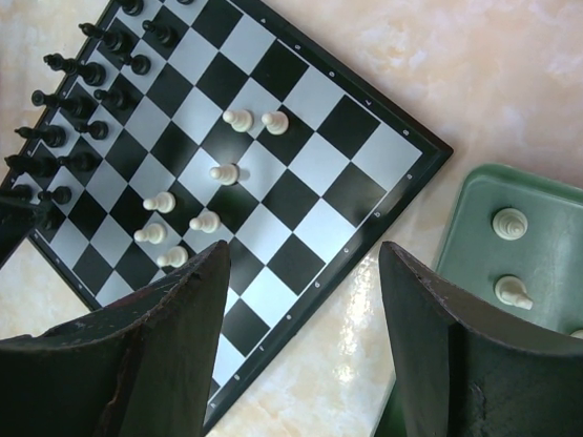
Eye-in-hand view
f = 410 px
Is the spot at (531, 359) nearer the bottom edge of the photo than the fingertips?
Yes.
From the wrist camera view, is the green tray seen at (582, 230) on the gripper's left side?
No.
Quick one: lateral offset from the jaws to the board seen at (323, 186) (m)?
Right 0.009 m.
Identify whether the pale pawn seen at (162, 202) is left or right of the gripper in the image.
Left.
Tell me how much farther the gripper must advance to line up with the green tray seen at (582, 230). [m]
~0.059 m.
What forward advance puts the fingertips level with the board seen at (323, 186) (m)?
~0.102 m.
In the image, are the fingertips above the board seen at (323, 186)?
No.
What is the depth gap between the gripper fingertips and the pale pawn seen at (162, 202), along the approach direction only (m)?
~0.110 m.
